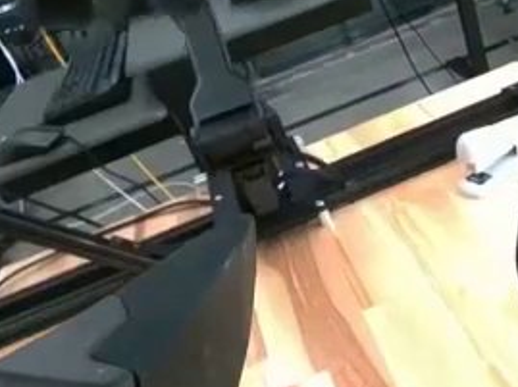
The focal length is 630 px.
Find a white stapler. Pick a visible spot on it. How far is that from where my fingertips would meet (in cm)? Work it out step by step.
Where the fingertips would meet: at (394, 237), depth ≈ 10.9 cm
White stapler: at (497, 147), depth ≈ 65.6 cm
Forward = object depth - fingertip depth = 65.6 - 10.9 = 54.7 cm
Right of the fingertips ≈ 16.1 cm
Down from the fingertips ≈ -0.2 cm
Total distance = sqrt(forward^2 + right^2 + down^2) = sqrt(54.7^2 + 16.1^2 + (-0.2)^2) = 57.0 cm
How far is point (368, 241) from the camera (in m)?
0.633
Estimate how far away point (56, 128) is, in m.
1.020
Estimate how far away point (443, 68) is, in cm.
331.1
